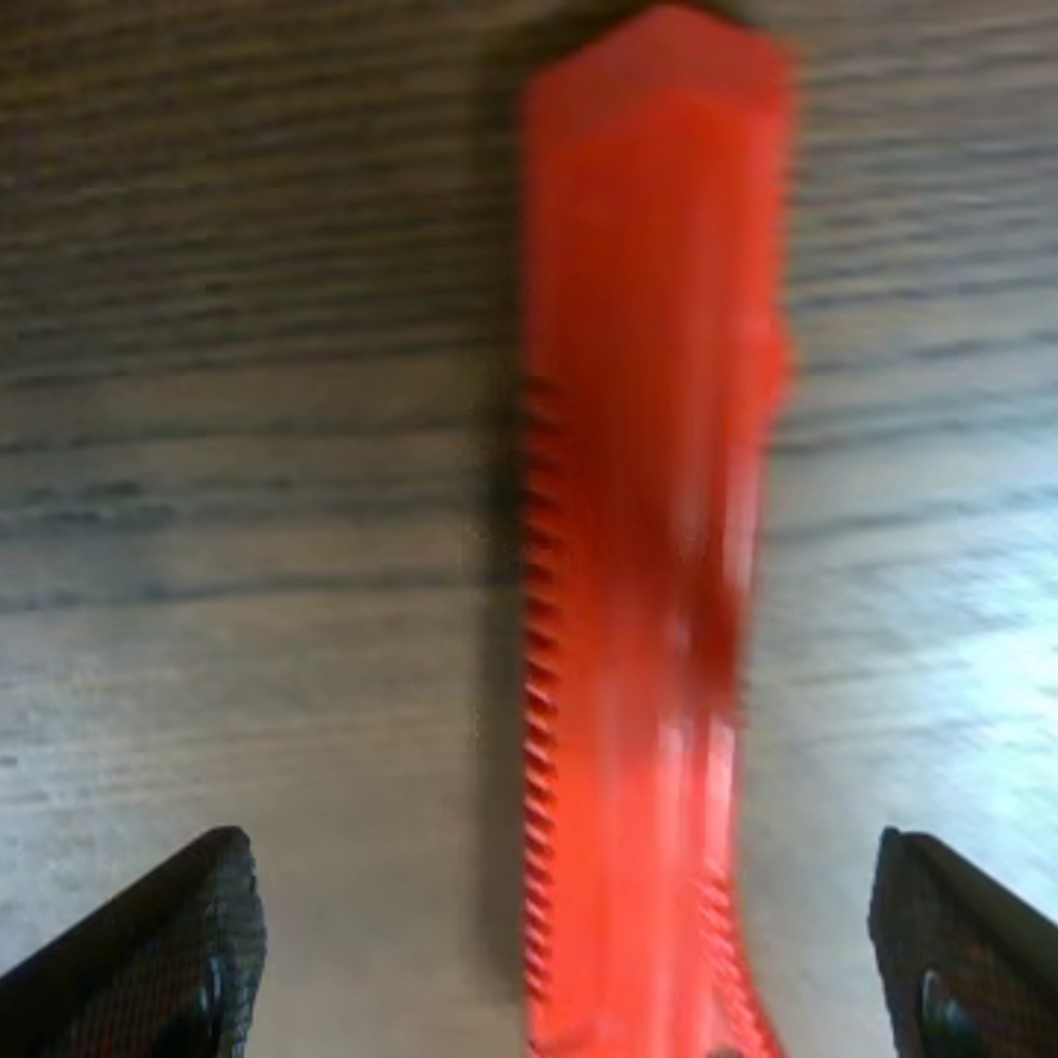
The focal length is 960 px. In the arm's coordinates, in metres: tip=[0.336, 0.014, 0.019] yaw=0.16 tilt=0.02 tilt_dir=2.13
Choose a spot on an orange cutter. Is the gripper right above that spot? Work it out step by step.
Orange cutter: pixel (656, 113)
Where the gripper would land: (574, 763)
Gap right in the image ≈ 0.007 m
Gap up in the image ≈ 0.070 m
Image right, in the arm's axes = (cos(yaw), sin(yaw)) = (cos(0.16), sin(0.16)) = (0.987, 0.159)
Image up, in the arm's axes = (-sin(yaw), cos(yaw)) = (-0.159, 0.987)
Move = gap right × image right + gap up × image up = 0.007 × (0.987, 0.159) + 0.070 × (-0.159, 0.987) = (-0.004, 0.070) m
Goal = tip + move = (0.336, 0.014) + (-0.004, 0.070) = (0.332, 0.084) m
Distance to move = √((-0.004)² + 0.070²) = 0.070 m
Lined up (within 0.02 m)? 0.070 ≥ 0.02, so no
